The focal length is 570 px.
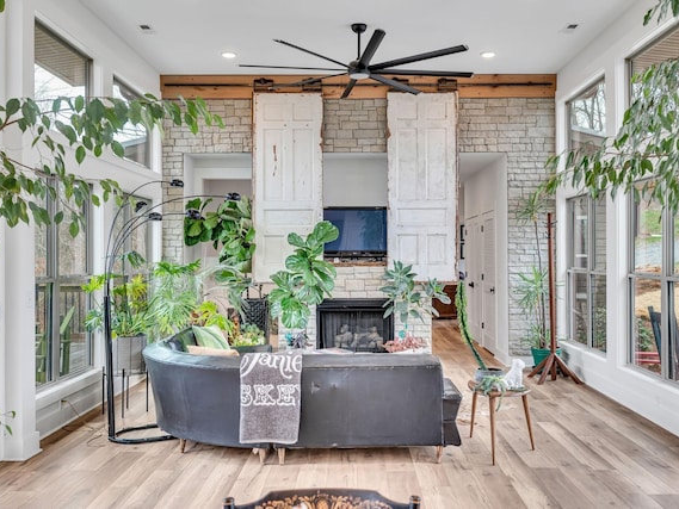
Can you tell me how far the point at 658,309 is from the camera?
4.51 meters

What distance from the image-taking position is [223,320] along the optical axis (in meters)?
5.65

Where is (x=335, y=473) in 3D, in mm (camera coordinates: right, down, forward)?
(-21, 1332, 3436)

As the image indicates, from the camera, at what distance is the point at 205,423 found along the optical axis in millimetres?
3621

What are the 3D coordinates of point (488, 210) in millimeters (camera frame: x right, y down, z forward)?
(2008, -594, 7563)

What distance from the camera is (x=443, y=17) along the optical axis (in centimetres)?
496

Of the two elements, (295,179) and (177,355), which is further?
(295,179)

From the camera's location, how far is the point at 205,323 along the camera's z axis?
5.78m

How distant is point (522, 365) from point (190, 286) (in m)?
3.45

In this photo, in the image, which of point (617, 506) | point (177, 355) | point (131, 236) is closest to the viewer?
point (617, 506)

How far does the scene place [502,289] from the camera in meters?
6.82

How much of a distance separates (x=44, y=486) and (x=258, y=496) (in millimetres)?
1266

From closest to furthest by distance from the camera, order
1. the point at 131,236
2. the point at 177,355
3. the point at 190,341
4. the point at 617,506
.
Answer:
the point at 617,506 → the point at 177,355 → the point at 190,341 → the point at 131,236

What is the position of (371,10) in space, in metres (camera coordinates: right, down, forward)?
(0.27, -2.08, 4.80)

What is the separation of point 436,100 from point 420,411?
4089 mm

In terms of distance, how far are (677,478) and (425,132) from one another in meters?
4.30

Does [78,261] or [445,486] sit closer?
[445,486]

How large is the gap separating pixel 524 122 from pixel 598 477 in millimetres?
4418

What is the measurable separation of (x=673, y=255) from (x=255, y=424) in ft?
11.0

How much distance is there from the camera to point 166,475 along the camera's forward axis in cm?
348

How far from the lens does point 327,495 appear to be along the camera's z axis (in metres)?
1.25

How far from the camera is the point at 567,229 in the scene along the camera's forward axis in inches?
253

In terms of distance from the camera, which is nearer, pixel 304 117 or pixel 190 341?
pixel 190 341
